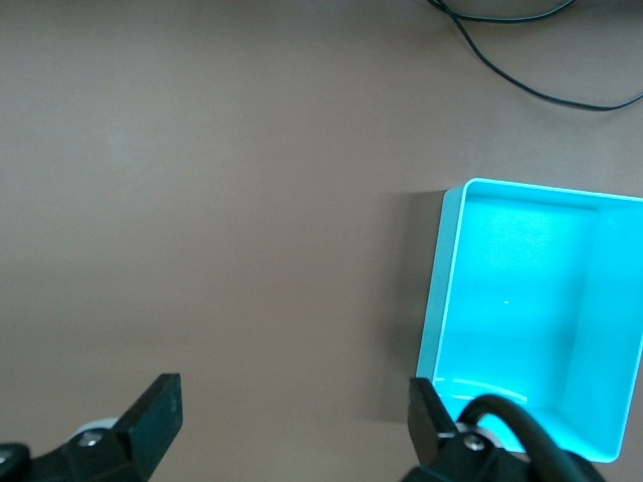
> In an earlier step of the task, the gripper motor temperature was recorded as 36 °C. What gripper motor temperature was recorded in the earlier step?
36 °C.
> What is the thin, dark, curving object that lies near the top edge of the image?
A cable.
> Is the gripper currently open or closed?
Open.
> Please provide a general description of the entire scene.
The image looks down on a plain, greyish-brown surface with an empty, bright blue plastic container on the right. A thin dark cable curves across the upper right corner. Two black gripper fingers extend into view from the bottom edge, and a thicker black cable or tube arches near the right one.
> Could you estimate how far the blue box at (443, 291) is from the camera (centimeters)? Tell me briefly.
The blue box at (443, 291) sits about 45.8 cm away.
